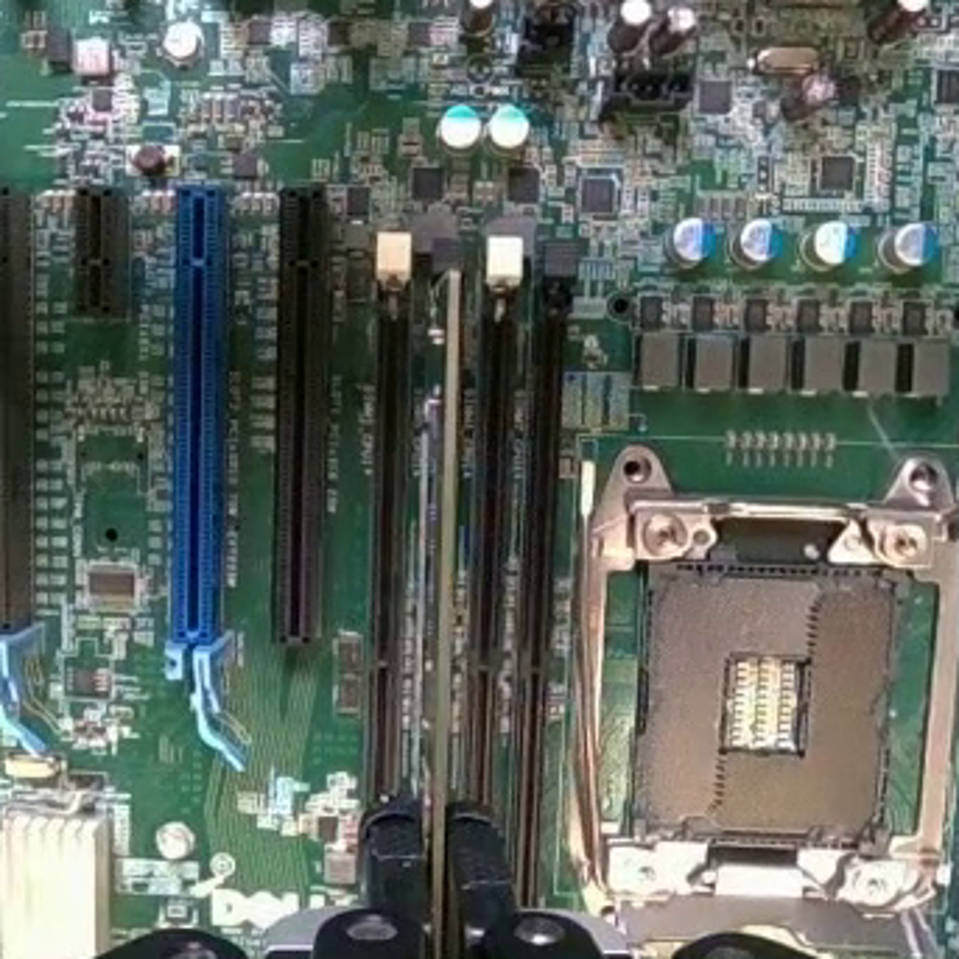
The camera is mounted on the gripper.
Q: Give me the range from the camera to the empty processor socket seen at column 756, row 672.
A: Around 22.3 cm.
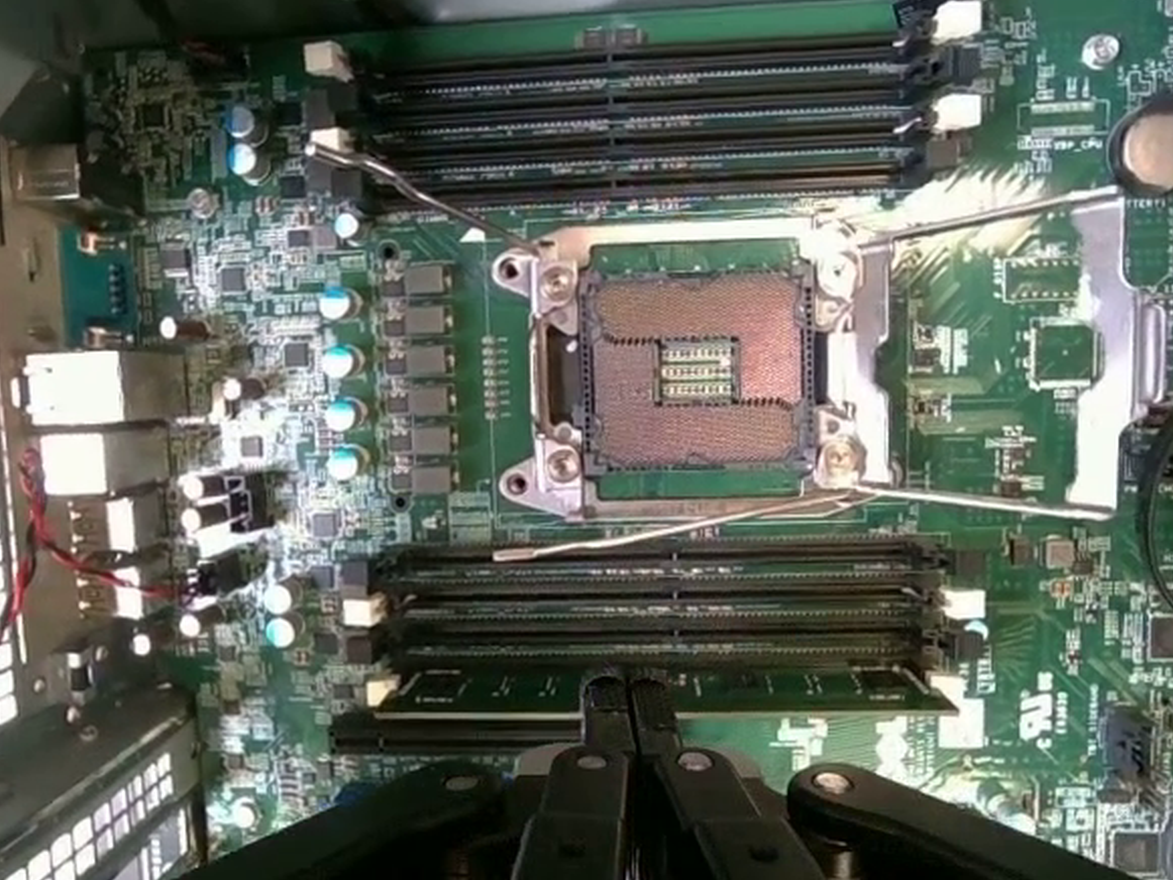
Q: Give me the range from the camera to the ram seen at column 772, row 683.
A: Around 19.3 cm.
